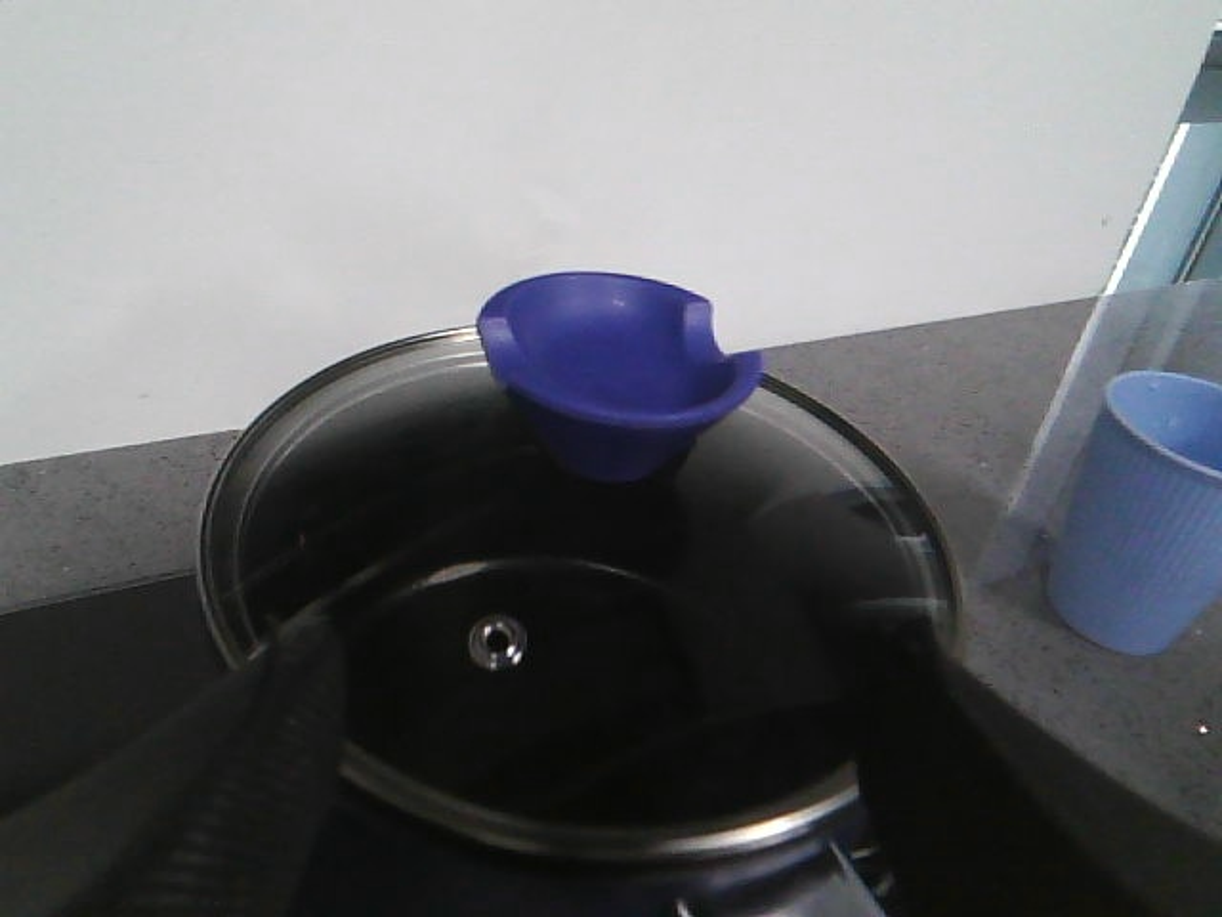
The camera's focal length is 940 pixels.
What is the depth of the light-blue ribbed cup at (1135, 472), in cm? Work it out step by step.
Physical size ≈ 12.0 cm
Opposite edges: (1135, 373), (1135, 654)
Apparent size = 654 − 373 = 281 px
Depth = focal length × physical size / apparent size = 940 × 12.0 / 281 = 40.1 cm
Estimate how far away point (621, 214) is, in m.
0.488
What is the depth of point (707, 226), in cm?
52.0
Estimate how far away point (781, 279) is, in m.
0.570
